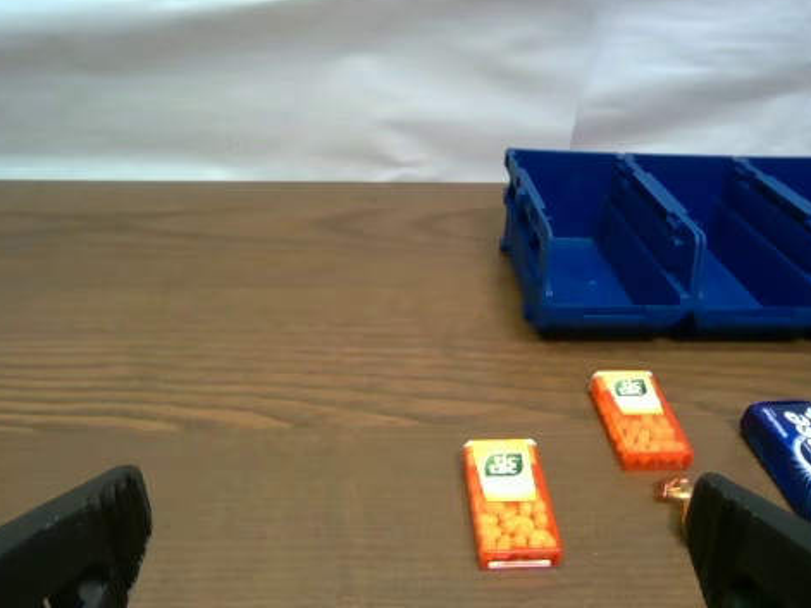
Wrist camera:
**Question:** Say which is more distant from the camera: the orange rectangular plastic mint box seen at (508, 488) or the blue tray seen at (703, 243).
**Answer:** The blue tray

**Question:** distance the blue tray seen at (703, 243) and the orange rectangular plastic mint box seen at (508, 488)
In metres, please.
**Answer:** 0.204 metres

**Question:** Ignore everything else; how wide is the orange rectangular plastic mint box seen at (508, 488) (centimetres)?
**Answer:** 3.8 centimetres

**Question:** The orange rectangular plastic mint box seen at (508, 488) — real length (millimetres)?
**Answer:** 64 millimetres

